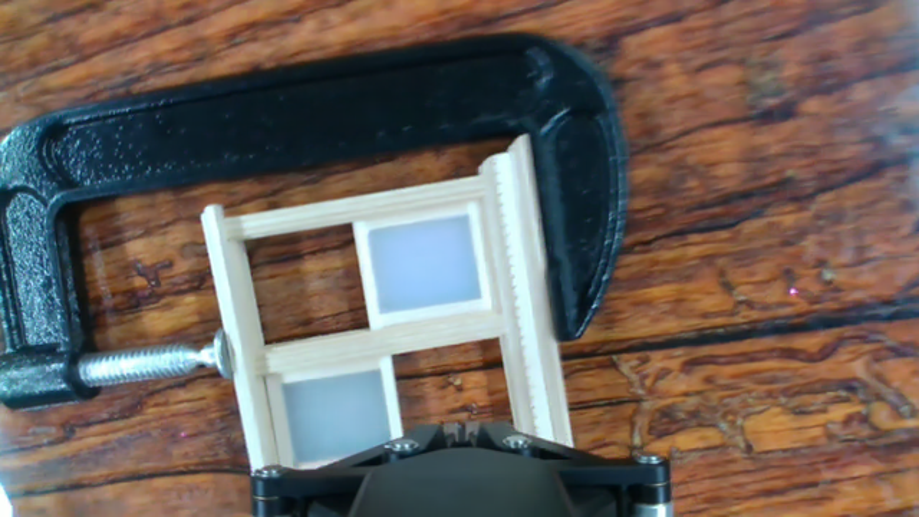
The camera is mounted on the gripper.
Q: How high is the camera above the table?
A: 30.9 centimetres
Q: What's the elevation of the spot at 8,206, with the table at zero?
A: 1.6 centimetres
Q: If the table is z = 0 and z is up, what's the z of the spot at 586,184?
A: 1.8 centimetres
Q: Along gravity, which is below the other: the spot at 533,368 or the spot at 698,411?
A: The spot at 698,411
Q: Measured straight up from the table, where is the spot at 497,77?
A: 1.5 centimetres
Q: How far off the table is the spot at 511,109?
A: 1.6 centimetres
